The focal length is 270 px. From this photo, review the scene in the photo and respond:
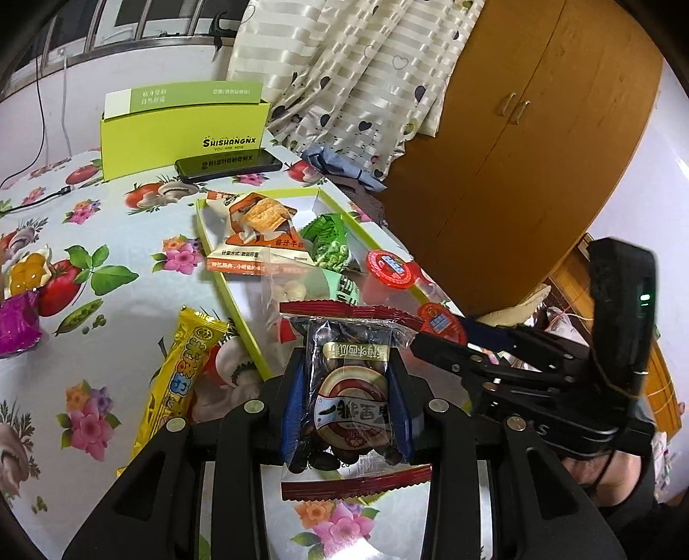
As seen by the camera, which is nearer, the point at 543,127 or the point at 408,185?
the point at 543,127

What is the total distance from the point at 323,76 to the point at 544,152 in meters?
0.682

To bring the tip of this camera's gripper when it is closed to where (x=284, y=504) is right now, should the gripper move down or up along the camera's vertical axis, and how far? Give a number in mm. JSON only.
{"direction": "down", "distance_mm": 96}

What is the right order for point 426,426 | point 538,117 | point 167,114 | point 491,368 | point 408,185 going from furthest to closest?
point 408,185 > point 538,117 > point 167,114 > point 491,368 > point 426,426

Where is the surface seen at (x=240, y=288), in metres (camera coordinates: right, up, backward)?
(-0.084, 0.001, -0.206)

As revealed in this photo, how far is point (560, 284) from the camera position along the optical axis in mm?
916

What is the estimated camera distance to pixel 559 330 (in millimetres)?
796

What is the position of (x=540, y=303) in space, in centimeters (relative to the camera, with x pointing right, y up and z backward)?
(77.7, -5.7, -82.6)

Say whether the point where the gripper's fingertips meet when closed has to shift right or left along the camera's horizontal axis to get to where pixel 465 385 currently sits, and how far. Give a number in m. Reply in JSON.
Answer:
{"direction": "right", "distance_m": 0.068}

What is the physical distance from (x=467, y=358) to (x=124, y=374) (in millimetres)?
222

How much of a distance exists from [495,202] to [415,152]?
359 millimetres

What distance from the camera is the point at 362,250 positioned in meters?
0.280

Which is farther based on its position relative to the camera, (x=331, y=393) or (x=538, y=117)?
(x=538, y=117)

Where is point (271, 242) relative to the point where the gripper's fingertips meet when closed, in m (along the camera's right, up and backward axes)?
(-0.052, 0.069, -0.058)

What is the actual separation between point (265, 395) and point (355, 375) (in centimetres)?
3.6

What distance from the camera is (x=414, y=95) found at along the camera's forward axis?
27.31 inches

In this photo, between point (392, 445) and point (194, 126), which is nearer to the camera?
point (392, 445)

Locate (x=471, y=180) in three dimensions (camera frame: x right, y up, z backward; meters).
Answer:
(0.442, 0.373, -0.778)

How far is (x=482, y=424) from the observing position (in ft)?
0.226

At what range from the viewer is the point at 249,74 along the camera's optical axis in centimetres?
38.9

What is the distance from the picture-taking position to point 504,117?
1.975ft

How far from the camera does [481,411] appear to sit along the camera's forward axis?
0.104 m

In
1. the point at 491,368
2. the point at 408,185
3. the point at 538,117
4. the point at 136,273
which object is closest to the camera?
the point at 491,368

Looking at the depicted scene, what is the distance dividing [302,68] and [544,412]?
2.509ft

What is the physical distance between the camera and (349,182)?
2.373 feet

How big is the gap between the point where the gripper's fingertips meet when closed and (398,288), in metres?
0.104

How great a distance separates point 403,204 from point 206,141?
83.3cm
